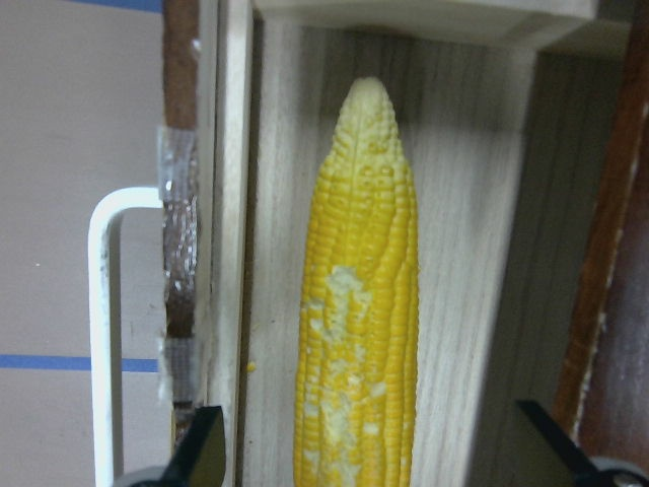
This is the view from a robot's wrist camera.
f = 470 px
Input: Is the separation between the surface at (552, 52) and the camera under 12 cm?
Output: No.
